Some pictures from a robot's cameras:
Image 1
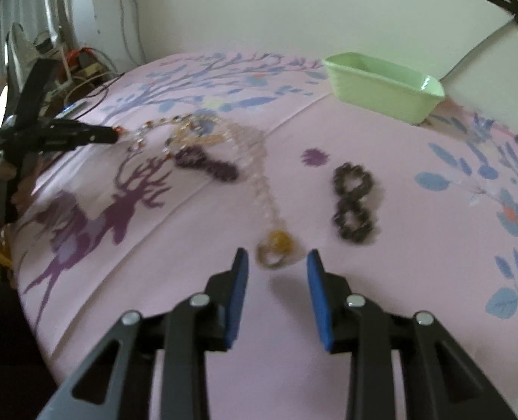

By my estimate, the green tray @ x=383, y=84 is 0.223 m from the camera.
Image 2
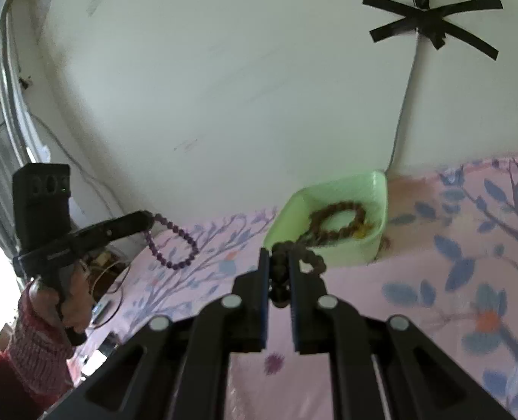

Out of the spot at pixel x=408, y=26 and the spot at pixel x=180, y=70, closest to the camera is the spot at pixel x=408, y=26.
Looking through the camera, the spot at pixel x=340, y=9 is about 0.210 m away.
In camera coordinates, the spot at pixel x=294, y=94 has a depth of 0.327 m.
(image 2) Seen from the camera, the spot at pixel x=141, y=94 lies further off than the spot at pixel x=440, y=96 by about 0.226 m.
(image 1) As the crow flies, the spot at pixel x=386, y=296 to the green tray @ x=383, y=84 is 0.242 m.
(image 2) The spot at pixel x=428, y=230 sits 0.246 m from the camera.
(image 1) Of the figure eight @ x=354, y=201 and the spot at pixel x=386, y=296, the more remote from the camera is the figure eight @ x=354, y=201.
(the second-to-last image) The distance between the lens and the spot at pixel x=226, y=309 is 0.075 m.
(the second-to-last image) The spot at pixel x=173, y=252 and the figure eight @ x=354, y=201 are 0.135 m apart.
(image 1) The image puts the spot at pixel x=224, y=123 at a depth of 0.255 m.
